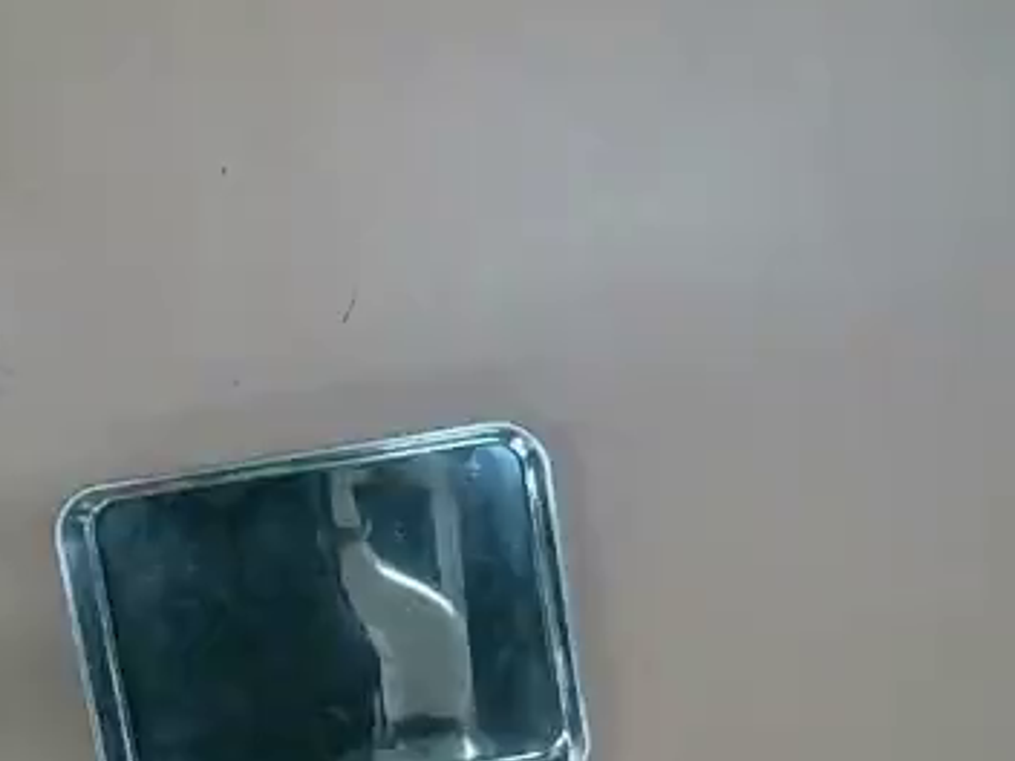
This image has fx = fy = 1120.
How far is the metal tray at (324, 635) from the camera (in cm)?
61.4
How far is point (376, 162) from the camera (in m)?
0.594
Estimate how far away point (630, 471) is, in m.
0.608
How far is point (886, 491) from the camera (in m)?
0.608
